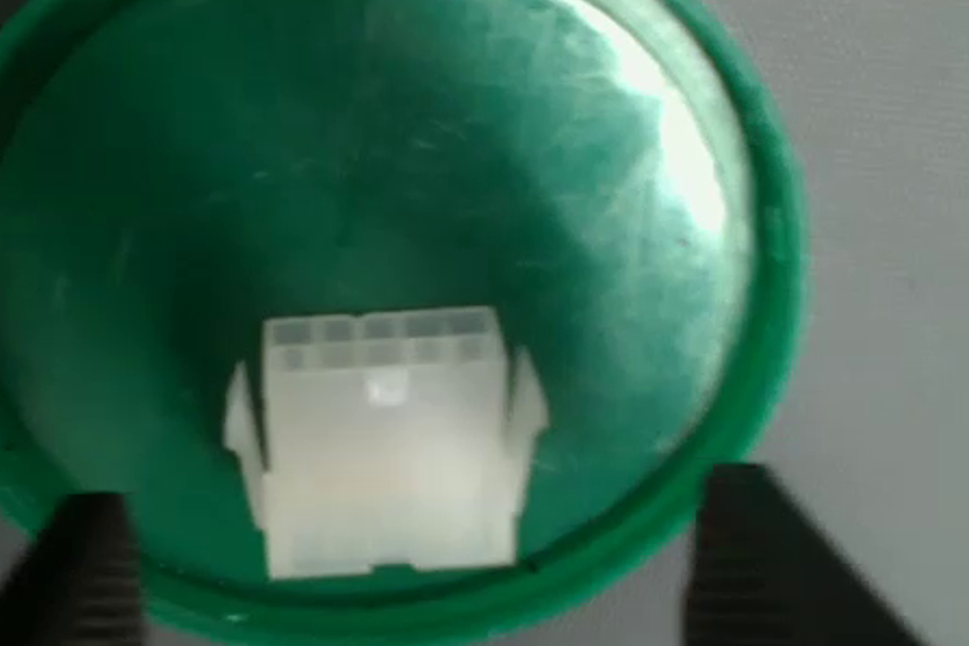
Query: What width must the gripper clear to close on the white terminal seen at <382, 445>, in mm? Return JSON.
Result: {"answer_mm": 30}
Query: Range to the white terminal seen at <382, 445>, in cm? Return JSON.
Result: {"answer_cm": 12.6}
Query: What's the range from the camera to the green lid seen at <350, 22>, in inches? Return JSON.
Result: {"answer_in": 4.8}
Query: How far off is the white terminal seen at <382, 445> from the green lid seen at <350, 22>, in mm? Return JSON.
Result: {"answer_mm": 40}
